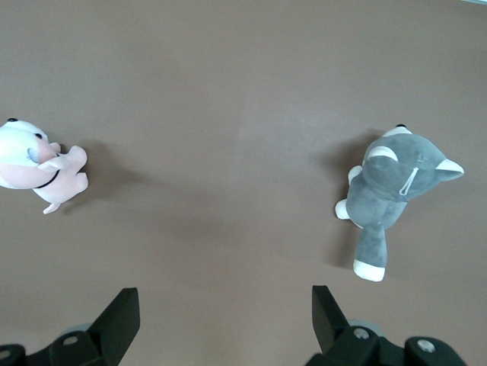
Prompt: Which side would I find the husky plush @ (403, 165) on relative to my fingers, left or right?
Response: Right.

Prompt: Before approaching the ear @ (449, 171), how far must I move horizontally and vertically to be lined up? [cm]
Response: Right: 31.8 cm and up: 4.7 cm.

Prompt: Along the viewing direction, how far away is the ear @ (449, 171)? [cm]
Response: Roughly 43.6 cm.

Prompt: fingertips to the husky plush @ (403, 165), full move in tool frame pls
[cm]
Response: Right: 25.2 cm, up: 5.5 cm and forward: 28.4 cm.

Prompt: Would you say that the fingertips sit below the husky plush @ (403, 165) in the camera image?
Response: Yes.

